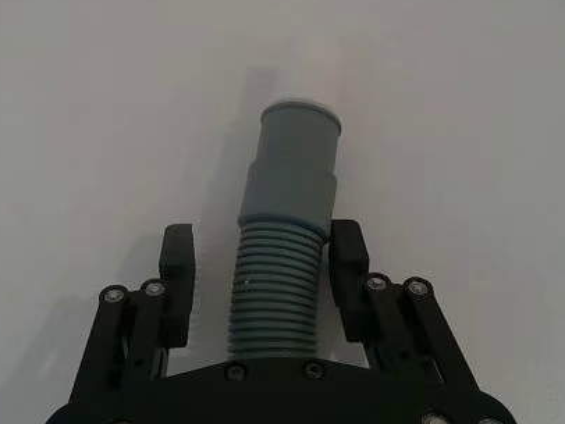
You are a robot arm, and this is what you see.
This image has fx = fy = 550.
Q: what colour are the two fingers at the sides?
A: they're black.
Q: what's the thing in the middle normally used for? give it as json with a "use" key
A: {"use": "carrying air or liquid from one place to another"}
Q: Please verify whether the lens is less than 100 mm from the point at x=386, y=216.
A: no
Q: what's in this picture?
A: a ridged hose with a smooth end piece lies between the two open fingers of a gripper, against a plain pale surface.
Q: Depth to the point at x=256, y=185, please.
A: 164 mm
Q: What's the distance between the point at x=267, y=109 and the smooth grey cuff at x=298, y=145?
A: 19 mm
